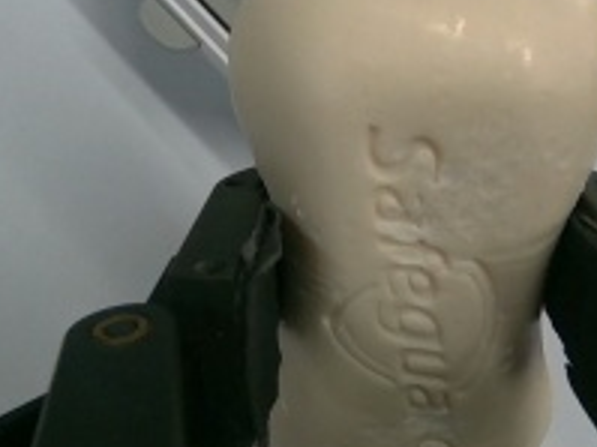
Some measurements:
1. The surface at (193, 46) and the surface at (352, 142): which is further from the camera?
The surface at (193, 46).
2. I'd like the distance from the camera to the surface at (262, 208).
8.9 cm.
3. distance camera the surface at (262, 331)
8.0 cm.
